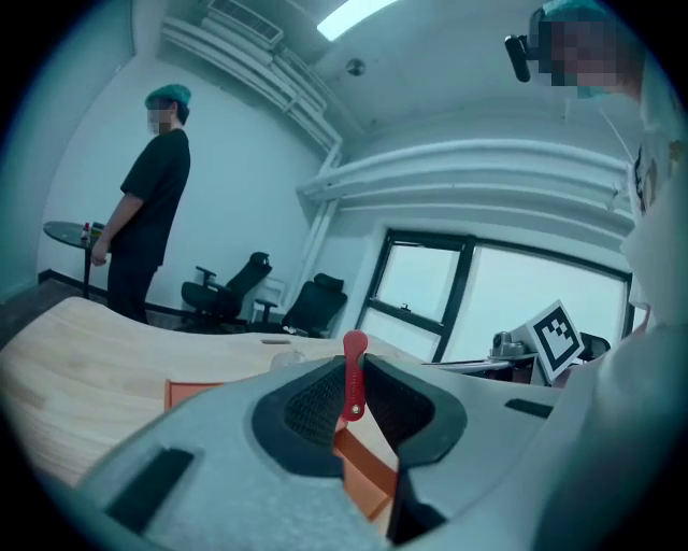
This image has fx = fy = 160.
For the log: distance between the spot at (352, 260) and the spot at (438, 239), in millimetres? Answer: 928 mm
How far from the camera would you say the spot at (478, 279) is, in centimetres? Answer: 122.4 cm
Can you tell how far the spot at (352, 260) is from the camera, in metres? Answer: 1.792 m
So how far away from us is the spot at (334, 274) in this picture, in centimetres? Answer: 189.8 cm
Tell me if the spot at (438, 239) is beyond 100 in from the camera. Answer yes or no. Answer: no
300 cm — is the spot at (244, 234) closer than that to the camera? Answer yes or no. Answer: yes
